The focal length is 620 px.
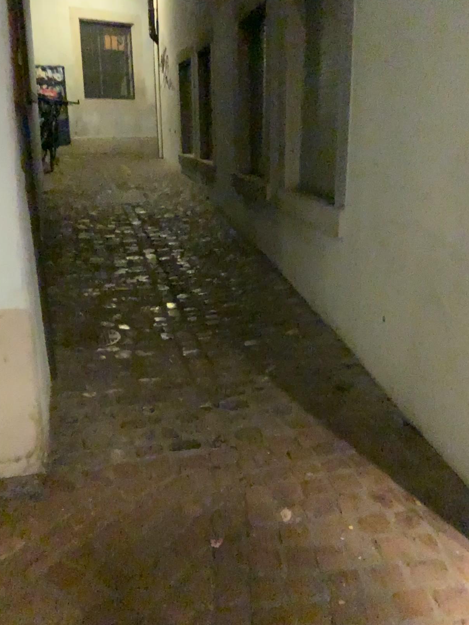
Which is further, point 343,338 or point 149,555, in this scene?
point 343,338

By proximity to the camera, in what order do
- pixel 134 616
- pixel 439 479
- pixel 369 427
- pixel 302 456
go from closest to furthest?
pixel 134 616, pixel 439 479, pixel 302 456, pixel 369 427

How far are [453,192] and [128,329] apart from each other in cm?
189

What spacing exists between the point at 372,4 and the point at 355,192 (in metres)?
0.77

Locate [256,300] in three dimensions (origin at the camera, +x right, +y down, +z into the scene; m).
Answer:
(0.13, -0.07, 3.72)

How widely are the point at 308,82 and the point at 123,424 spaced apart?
7.04 ft

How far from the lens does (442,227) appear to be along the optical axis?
2.07 metres

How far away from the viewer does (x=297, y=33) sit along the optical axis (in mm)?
3571

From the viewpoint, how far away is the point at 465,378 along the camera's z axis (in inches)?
78.5

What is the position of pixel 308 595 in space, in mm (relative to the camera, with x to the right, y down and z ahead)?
(196, 748, 1626)

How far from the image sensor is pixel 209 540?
183 cm

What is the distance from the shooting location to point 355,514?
1.92m

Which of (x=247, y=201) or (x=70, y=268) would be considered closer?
(x=70, y=268)

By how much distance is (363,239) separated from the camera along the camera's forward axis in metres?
2.76

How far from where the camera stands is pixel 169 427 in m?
2.41

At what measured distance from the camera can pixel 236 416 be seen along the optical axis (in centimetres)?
250

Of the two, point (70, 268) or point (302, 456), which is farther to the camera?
point (70, 268)

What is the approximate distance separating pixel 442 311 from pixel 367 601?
0.98 meters

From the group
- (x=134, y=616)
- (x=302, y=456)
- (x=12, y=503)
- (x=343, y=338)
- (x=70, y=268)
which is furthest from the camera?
(x=70, y=268)

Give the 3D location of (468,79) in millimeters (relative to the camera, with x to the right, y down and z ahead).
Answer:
(699, -696, 1847)

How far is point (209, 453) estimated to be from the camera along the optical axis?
88.7 inches

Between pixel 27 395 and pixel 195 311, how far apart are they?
1.64 metres

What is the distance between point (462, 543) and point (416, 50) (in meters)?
1.62
